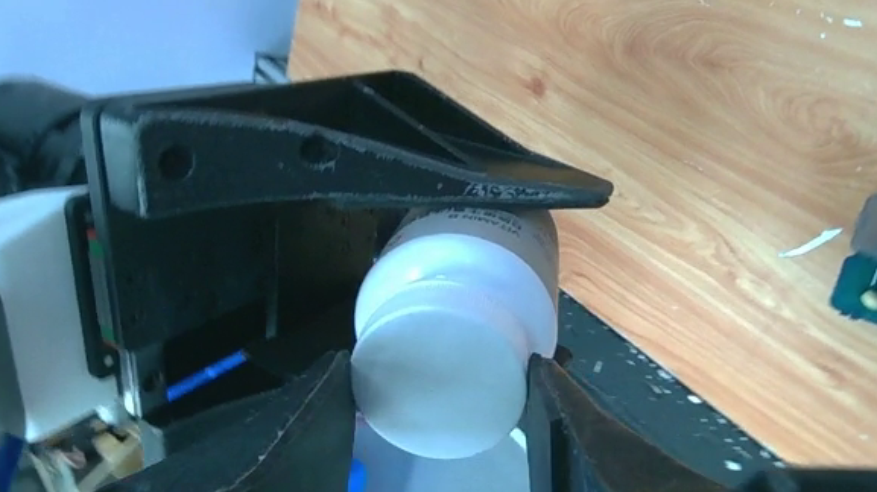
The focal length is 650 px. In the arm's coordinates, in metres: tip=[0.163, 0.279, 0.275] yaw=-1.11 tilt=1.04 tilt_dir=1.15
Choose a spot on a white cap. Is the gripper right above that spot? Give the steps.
White cap: pixel (438, 356)
Where the gripper would land: (840, 266)
Gap right in the image ~ 0.013 m, after correcting for the viewing angle (in raw pixels, the point is left of the landing spot)
Gap up in the image ~ 0.006 m, after correcting for the viewing angle (in raw pixels, the point is below the landing spot)
Image right, in the arm's axes = (cos(yaw), sin(yaw)) = (cos(-1.11), sin(-1.11)) = (0.445, -0.896)
Image up, in the arm's axes = (-sin(yaw), cos(yaw)) = (0.896, 0.445)
Move = gap right * image right + gap up * image up = 0.013 * (0.445, -0.896) + 0.006 * (0.896, 0.445) = (0.011, -0.009) m
Target = tip + move = (0.163, 0.279) + (0.011, -0.009) = (0.174, 0.270) m
Distance to move = sqrt(0.011**2 + (-0.009)**2) = 0.014 m
Lined up (within 0.02 m)? 0.014 < 0.02, so yes
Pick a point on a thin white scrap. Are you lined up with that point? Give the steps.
Thin white scrap: pixel (824, 239)
Where the gripper would land: (840, 266)
Gap right in the image ~ -0.008 m
Gap up in the image ~ 0.013 m
Image right, in the arm's axes = (cos(yaw), sin(yaw)) = (cos(-1.11), sin(-1.11)) = (0.445, -0.896)
Image up, in the arm's axes = (-sin(yaw), cos(yaw)) = (0.896, 0.445)
Move = gap right * image right + gap up * image up = -0.008 * (0.445, -0.896) + 0.013 * (0.896, 0.445) = (0.008, 0.013) m
Target = tip + move = (0.163, 0.279) + (0.008, 0.013) = (0.171, 0.292) m
Distance to move = sqrt(0.008**2 + 0.013**2) = 0.015 m
Lined up (within 0.02 m)? 0.015 < 0.02, so yes
